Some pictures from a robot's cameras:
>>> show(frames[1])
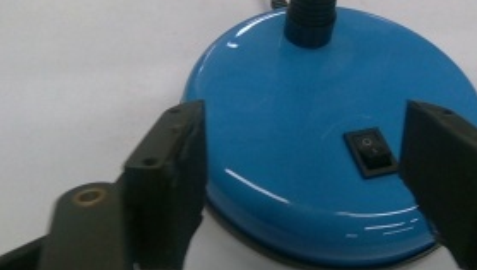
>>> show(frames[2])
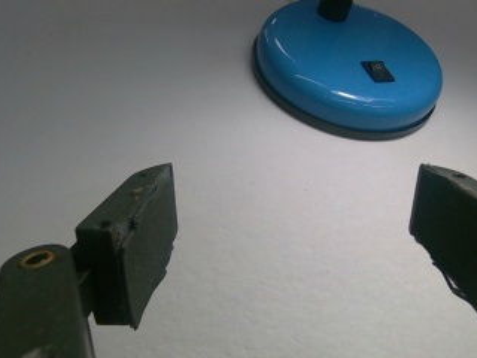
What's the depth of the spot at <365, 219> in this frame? ~16.7 centimetres
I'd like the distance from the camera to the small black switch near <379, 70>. ~20.6 centimetres
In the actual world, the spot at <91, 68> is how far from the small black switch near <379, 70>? ~18.8 centimetres
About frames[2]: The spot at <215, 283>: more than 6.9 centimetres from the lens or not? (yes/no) yes
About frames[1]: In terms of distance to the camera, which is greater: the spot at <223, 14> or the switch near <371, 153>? the spot at <223, 14>
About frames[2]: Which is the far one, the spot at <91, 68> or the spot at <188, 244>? the spot at <91, 68>
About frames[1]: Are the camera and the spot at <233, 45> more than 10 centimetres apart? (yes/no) yes
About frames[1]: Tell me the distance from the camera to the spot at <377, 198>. ~13.0 centimetres
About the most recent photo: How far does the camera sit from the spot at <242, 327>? ~13.0 centimetres
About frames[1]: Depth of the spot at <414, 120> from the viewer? ~9.2 centimetres
